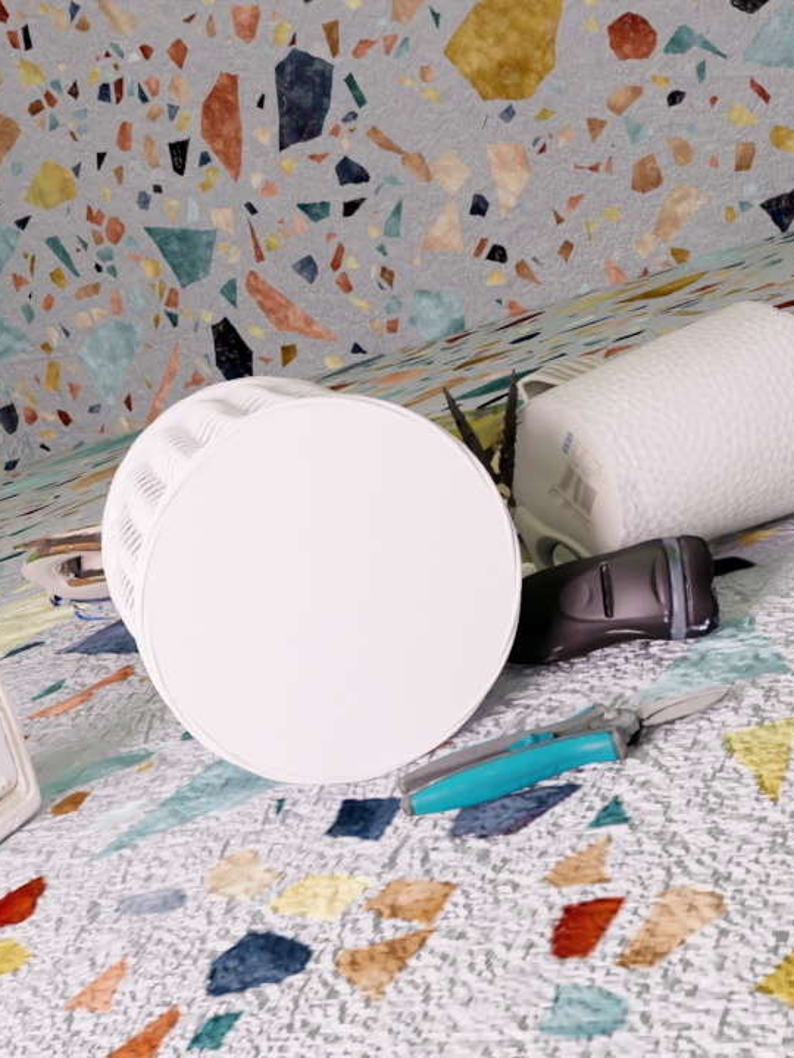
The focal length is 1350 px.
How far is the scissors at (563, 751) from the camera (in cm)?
57.8
